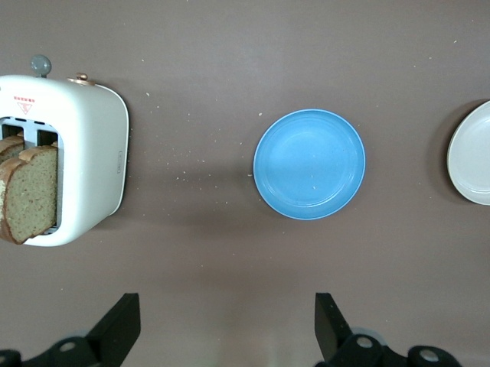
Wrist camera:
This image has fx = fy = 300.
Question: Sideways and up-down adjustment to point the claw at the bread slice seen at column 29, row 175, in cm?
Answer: Left: 24.3 centimetres, up: 6.0 centimetres.

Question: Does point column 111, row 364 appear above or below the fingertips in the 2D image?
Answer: Below.

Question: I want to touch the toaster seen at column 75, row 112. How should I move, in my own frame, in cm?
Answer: Left: 20.4 centimetres, up: 13.6 centimetres, forward: 21.5 centimetres.

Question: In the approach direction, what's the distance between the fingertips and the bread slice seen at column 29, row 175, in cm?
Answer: Around 18.3 centimetres.

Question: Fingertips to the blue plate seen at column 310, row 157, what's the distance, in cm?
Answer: Around 40.9 centimetres.

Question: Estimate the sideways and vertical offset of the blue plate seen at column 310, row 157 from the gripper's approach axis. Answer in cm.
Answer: Right: 12.4 centimetres, up: 8.3 centimetres.

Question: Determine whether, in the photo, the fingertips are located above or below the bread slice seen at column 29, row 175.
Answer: Below.

